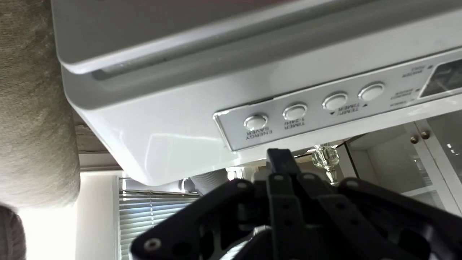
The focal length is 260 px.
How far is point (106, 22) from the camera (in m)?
0.13
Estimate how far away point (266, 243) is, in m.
0.09
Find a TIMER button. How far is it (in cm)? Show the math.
Position in the image: (294, 112)
Edges: (283, 116), (307, 108)
Span in the image = √((307 − 283)² + (116 − 108)²) = 25 px
Physical span ≈ 1.5 cm
Depth = focal length × physical span ÷ span in the image = 260 × 1.5 ÷ 25 = 15.6 cm
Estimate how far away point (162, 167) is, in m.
0.20
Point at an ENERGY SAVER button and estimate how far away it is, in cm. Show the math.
Position in the image: (256, 123)
Edges: (243, 124), (266, 121)
Span in the image = √((266 − 243)² + (124 − 121)²) = 23 px
Physical span ≈ 1.5 cm
Depth = focal length × physical span ÷ span in the image = 260 × 1.5 ÷ 23 = 17.0 cm
